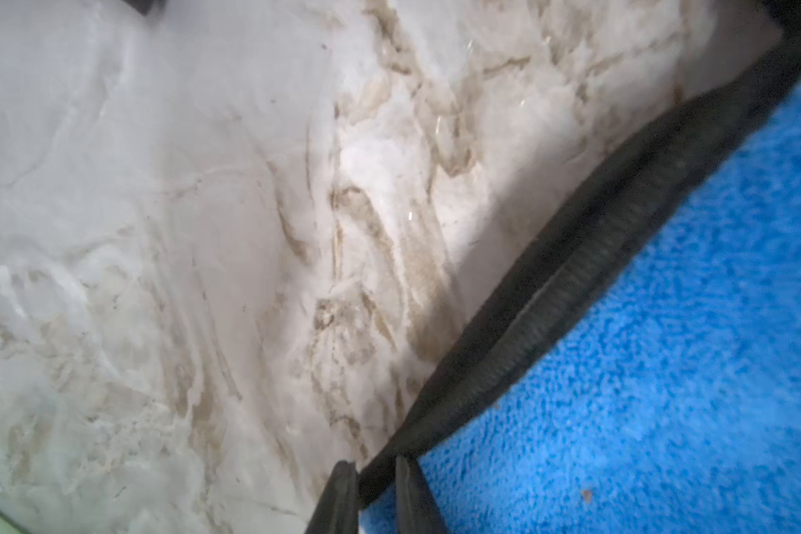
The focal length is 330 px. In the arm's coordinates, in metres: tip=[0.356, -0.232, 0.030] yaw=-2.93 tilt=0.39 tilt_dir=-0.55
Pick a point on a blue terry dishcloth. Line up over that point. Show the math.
Blue terry dishcloth: at (666, 450)
Going straight down, the gripper lands at: (393, 438)
Gap right in the image ≈ 0.071 m
Gap up in the image ≈ 0.013 m, ignoring height (the point only appears below the landing spot because of the viewpoint)
Image right, in the arm's axes = (cos(yaw), sin(yaw)) = (cos(-2.93), sin(-2.93)) = (-0.978, -0.210)
Image up, in the arm's axes = (-sin(yaw), cos(yaw)) = (0.210, -0.978)
Move = gap right · image right + gap up · image up = 0.071 · (-0.978, -0.210) + 0.013 · (0.210, -0.978) = (-0.067, -0.028) m
New position = tip + move = (0.356, -0.232) + (-0.067, -0.028) = (0.289, -0.260) m
Distance to move = √((-0.067)² + (-0.028)²) = 0.073 m
Lined up to begin with (within 0.02 m)? 0.073 ≥ 0.02, so no
